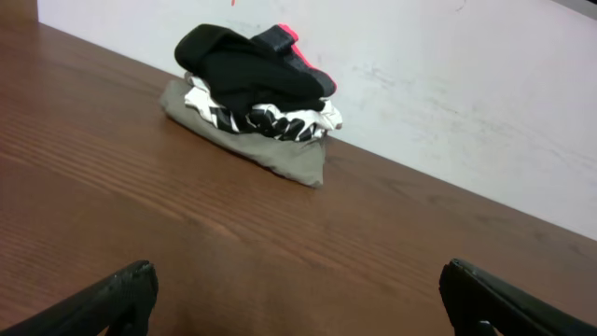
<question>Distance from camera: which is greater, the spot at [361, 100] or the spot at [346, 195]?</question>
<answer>the spot at [361, 100]</answer>
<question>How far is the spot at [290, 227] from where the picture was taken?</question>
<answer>36.1 cm</answer>
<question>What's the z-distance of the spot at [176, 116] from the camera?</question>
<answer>44.1 cm</answer>
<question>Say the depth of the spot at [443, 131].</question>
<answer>60.1 cm</answer>
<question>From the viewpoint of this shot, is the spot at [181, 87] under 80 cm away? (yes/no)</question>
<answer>yes</answer>
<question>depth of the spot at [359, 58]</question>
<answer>55.1 cm</answer>
